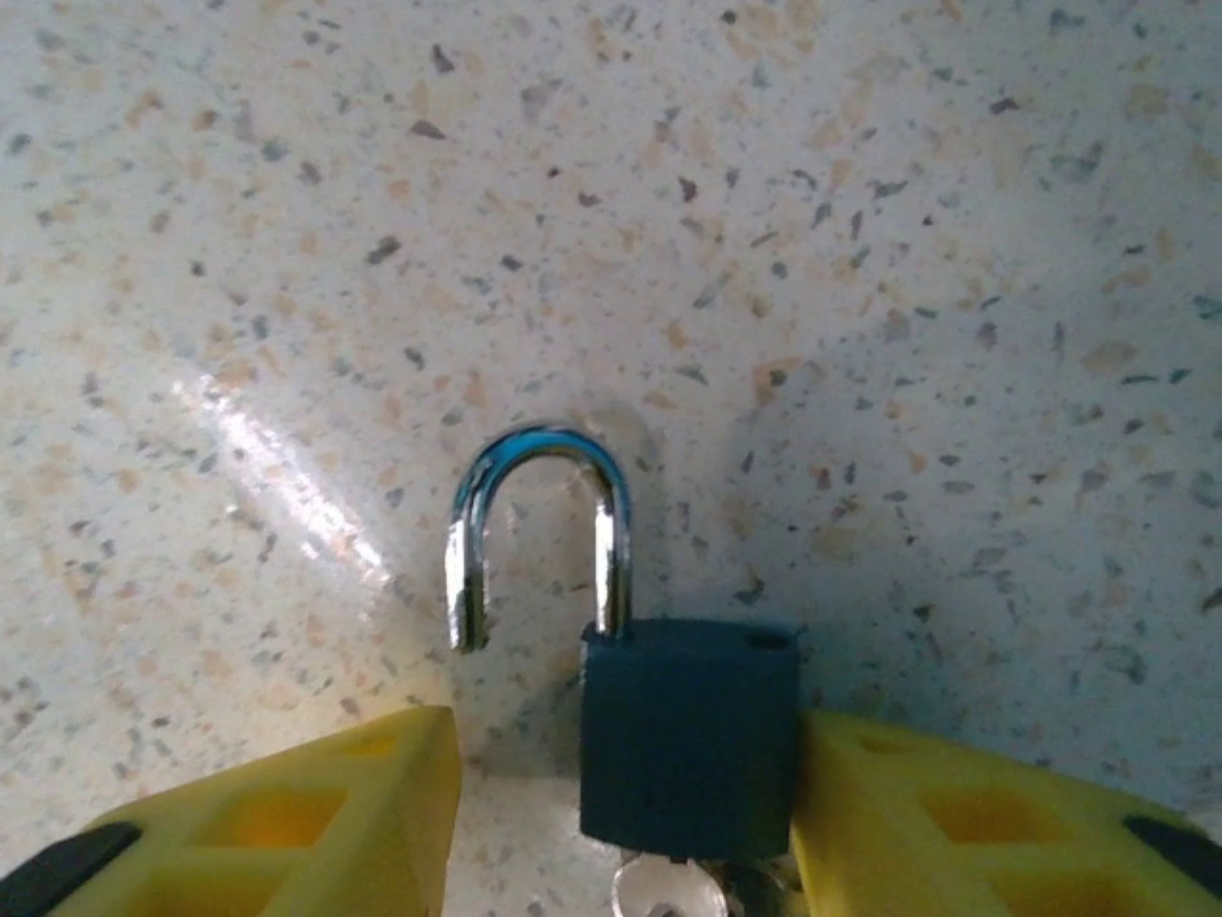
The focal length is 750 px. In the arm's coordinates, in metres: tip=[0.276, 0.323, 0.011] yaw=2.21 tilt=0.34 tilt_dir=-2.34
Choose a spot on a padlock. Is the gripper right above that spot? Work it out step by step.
Padlock: at (690, 702)
Going straight down, the gripper lands at: (624, 743)
Offset right in the image ~ 0.007 m
Offset up in the image ~ 0.010 m
Image right, in the arm's axes = (cos(yaw), sin(yaw)) = (cos(2.21), sin(2.21)) = (-0.597, 0.803)
Image up, in the arm's axes = (-sin(yaw), cos(yaw)) = (-0.803, -0.597)
Move = offset right * image right + offset up * image up = 0.007 * (-0.597, 0.803) + 0.010 * (-0.803, -0.597) = (-0.012, 0.000) m
New position = tip + move = (0.276, 0.323) + (-0.012, 0.000) = (0.264, 0.323) m
Length of the move = sqrt((-0.012)**2 + 0.000**2) = 0.012 m
Lined up (within 0.02 m)? 0.012 < 0.02, so yes
